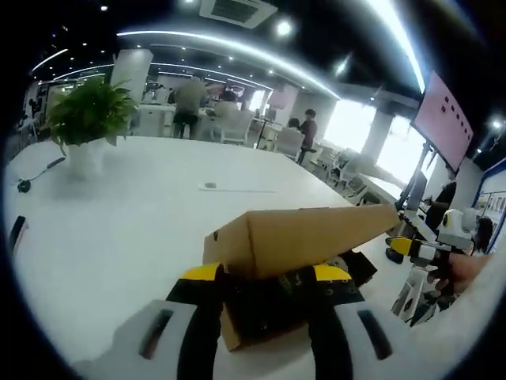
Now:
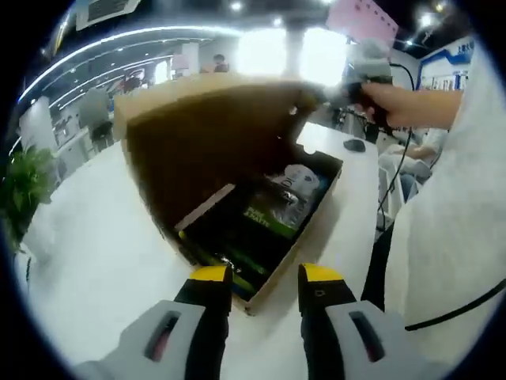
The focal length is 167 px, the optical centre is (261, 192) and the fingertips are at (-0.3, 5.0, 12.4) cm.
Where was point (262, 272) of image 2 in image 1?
[265, 328]
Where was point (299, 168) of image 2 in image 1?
[338, 260]
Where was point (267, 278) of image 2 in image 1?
[266, 334]
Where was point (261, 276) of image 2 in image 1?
[262, 330]
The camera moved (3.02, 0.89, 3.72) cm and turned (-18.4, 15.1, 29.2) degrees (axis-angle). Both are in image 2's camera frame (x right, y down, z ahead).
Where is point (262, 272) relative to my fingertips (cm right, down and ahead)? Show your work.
Same point in image 1: (265, 328)
Lens distortion: too large to triangulate
Depth ≈ 16.4 cm
Right of the camera ≈ 0.1 cm
Down from the camera ≈ 8.6 cm
From the fingertips = (right, down, depth) − fingertips = (0.1, 8.6, 16.4) − (-0.3, 5.0, 12.4) = (0.4, 3.6, 4.0) cm
Between the fingers? no
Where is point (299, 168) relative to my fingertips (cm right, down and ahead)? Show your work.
Same point in image 1: (338, 260)
Lens distortion: too large to triangulate
Depth ≈ 31.6 cm
Right of the camera ≈ 7.4 cm
Down from the camera ≈ -4.6 cm
From the fingertips = (right, down, depth) − fingertips = (7.4, -4.6, 31.6) − (-0.3, 5.0, 12.4) = (7.7, -9.6, 19.2) cm
Between the fingers? no
